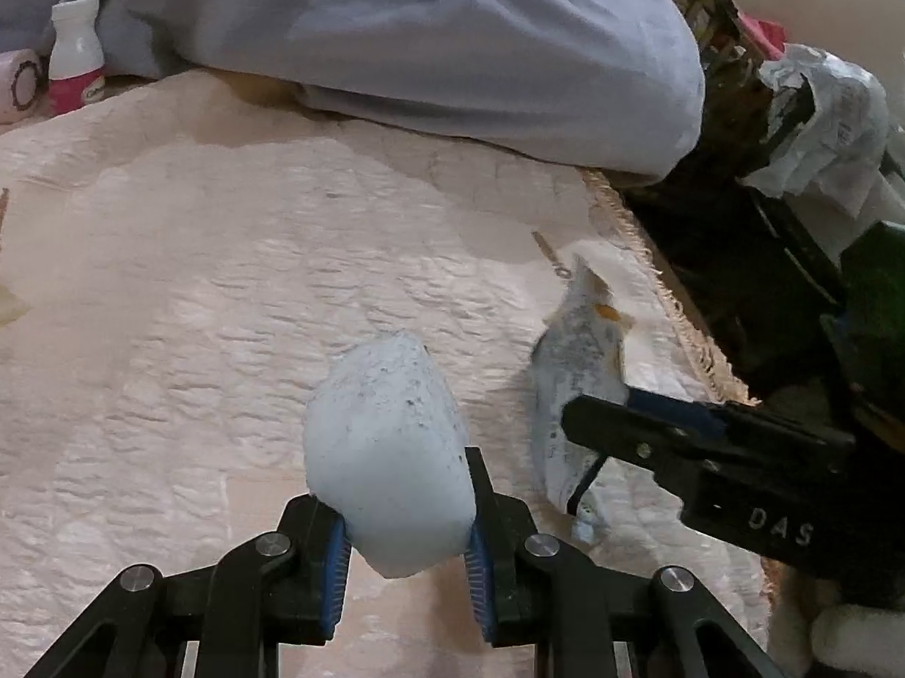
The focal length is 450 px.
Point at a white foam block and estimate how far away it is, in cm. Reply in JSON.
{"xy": [384, 425], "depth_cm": 9.0}
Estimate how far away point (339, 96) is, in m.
0.30
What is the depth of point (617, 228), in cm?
33.8
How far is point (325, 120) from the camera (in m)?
0.32
